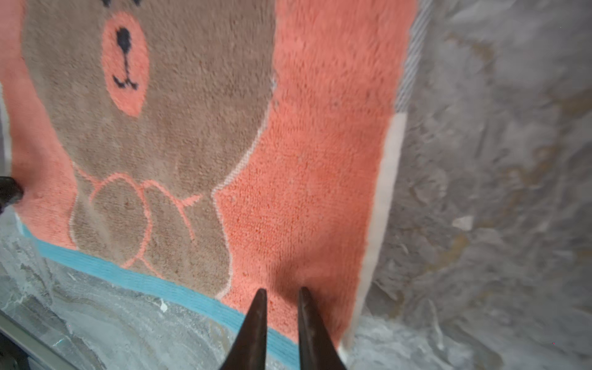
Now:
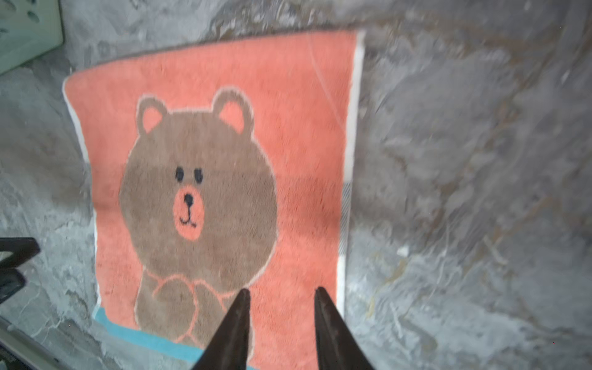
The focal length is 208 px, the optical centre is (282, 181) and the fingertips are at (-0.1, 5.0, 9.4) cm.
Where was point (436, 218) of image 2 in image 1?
[541, 163]
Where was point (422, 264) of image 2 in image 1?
[498, 244]
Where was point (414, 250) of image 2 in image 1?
[485, 220]
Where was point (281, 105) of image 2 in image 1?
out of view
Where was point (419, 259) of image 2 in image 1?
[493, 235]
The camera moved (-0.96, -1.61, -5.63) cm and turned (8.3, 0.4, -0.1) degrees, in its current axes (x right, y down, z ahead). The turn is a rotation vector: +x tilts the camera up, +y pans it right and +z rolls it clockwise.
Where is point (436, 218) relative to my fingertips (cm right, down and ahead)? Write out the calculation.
Match in image 1: (541, 163)
Lens distortion: small
With the camera's turn undone = (541, 163) rotated by (-8.3, -0.4, 0.1) degrees = (537, 194)
Parallax in x = 537 - 436 = 101 px
Pixels from centre = 537 - 282 = 255 px
Depth = (focal length · move right - pixels from centre · move ahead) / parallax = (208 · (-0.96) - 255 · (-5.63)) / 101 = (-199.68 - (-1435.65)) / 101 = 1235.97 / 101 = 12.2 cm
Right of the camera = (x - centre x) · depth / focal length = (436 - 282) · 12.2 / 208 = 9.0 cm
Down from the camera = (y - centre y) · depth / focal length = (218 - 181) · 12.2 / 208 = 2.2 cm
From the fingertips = (right, down, depth) - fingertips = (9.0, 2.2, 12.2) - (-0.1, 5.0, 9.4) = (9.1, -2.8, 2.8) cm
Between the fingers? no
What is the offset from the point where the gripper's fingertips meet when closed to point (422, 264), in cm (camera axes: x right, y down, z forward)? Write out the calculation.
Match in image 1: (498, 244)
Lens distortion: small
With the camera's turn undone = (498, 244) rotated by (-8.3, -0.4, 0.1) degrees = (507, 278)
Parallax in x = 507 - 422 = 85 px
Pixels from centre = 507 - 282 = 225 px
Depth = (focal length · move right - pixels from centre · move ahead) / parallax = (208 · (-0.96) - 225 · (-5.63)) / 85 = (-199.68 - (-1266.75)) / 85 = 1067.07 / 85 = 12.6 cm
Right of the camera ≈ 8.6 cm
Down from the camera ≈ 4.7 cm
From the fingertips = (right, down, depth) - fingertips = (8.6, 4.7, 12.6) - (-0.1, 5.0, 9.4) = (8.7, -0.3, 3.2) cm
Between the fingers? no
